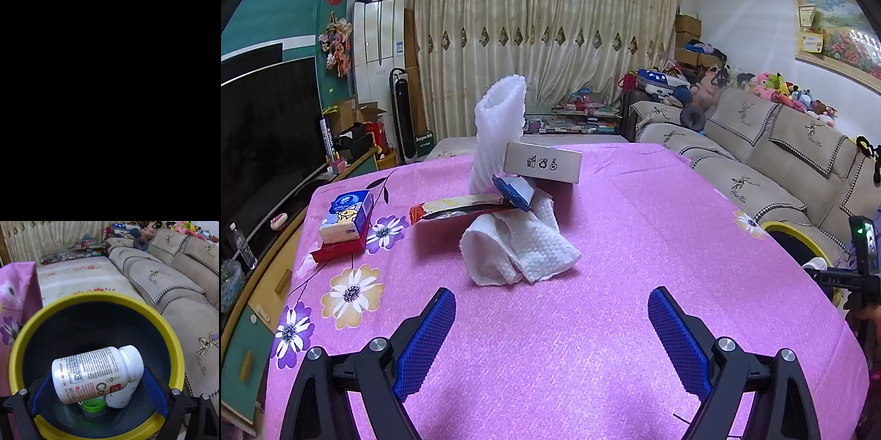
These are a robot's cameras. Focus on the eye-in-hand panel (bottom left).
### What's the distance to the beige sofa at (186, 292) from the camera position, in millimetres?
649 mm

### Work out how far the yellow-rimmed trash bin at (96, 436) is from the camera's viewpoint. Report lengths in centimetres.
8.2 cm

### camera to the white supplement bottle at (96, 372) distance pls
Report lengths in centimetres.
9.0 cm

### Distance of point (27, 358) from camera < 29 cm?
yep

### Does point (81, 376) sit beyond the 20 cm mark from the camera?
nope

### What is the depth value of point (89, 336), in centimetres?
23.8 cm

